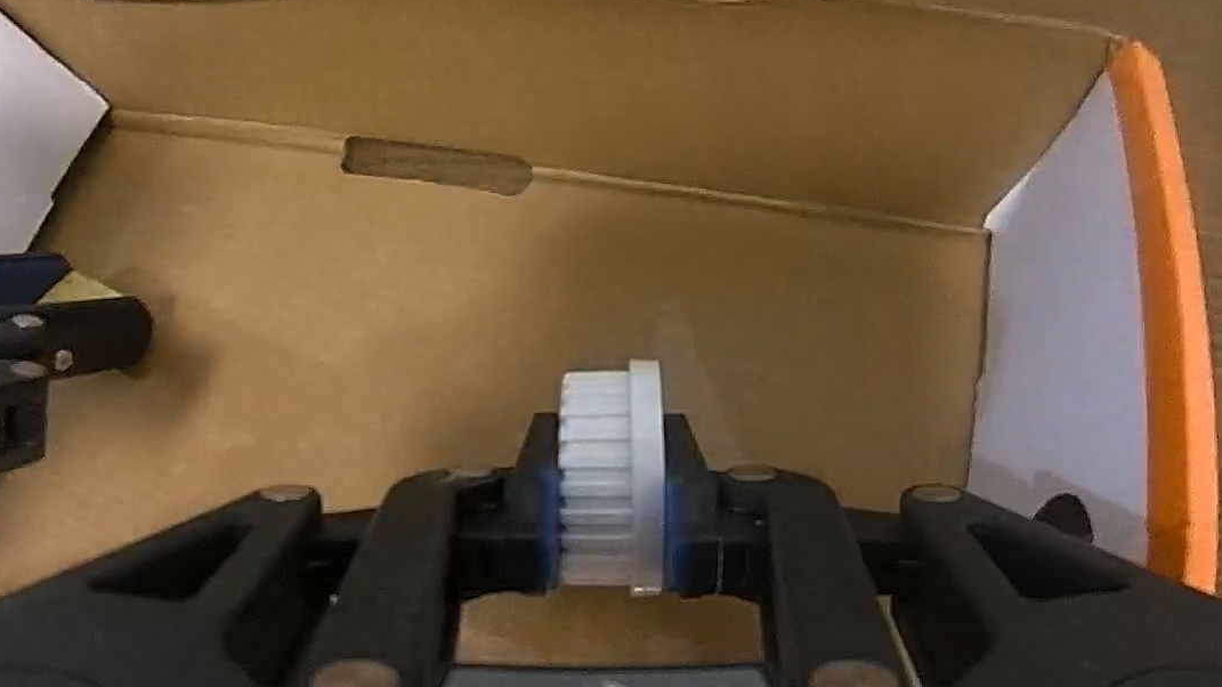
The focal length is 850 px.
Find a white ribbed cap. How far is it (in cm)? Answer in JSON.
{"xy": [608, 475], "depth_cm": 10.5}
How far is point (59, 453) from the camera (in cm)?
19.8
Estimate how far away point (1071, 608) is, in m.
0.061
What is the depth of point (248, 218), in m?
0.236
